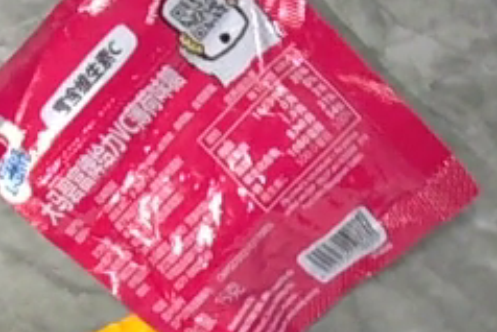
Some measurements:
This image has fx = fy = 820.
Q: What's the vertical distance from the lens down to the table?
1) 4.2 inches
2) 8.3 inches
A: 2
